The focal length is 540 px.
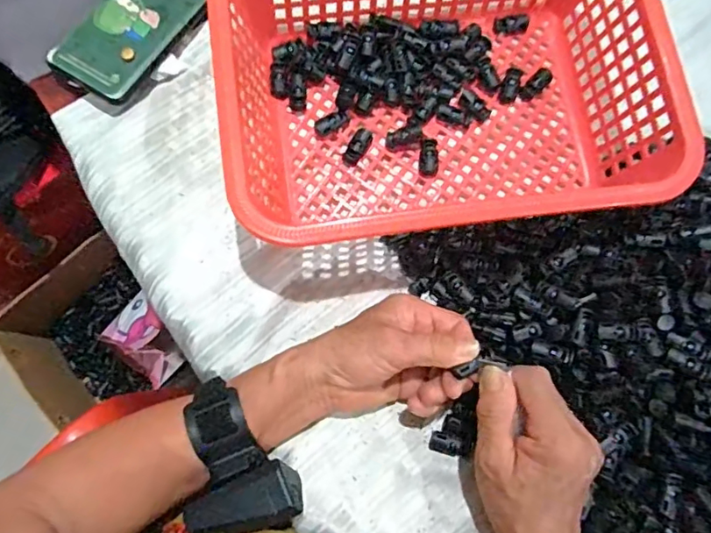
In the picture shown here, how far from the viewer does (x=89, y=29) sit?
0.42 metres

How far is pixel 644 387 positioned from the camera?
0.36m

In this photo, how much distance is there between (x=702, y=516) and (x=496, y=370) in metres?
0.16

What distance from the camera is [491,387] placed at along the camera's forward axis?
33.1cm

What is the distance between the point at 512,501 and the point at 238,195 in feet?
0.79

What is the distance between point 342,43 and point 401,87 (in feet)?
0.18

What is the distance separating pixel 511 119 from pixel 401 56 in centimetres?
10.0

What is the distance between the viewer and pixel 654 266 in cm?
37.0

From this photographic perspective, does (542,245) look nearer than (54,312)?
Yes

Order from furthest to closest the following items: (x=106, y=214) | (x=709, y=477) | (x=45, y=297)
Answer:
(x=45, y=297) > (x=106, y=214) > (x=709, y=477)

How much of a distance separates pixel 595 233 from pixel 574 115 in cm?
10.6

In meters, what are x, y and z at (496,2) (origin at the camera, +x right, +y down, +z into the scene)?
(0.111, -0.210, 0.435)

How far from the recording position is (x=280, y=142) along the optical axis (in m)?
0.42

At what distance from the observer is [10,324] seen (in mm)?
810

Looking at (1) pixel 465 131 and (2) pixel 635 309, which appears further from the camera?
(1) pixel 465 131

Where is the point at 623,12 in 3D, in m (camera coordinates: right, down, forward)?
(0.188, -0.178, 0.387)

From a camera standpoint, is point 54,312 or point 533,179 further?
point 54,312

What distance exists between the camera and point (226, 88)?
34.2 cm

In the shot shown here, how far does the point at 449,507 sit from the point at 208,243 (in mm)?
254

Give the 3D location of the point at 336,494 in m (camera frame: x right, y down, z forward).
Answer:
(-0.014, 0.156, 0.369)

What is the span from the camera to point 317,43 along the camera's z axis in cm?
42.8

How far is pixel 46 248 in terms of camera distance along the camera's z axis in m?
0.72

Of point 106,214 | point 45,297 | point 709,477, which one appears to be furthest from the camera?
point 45,297
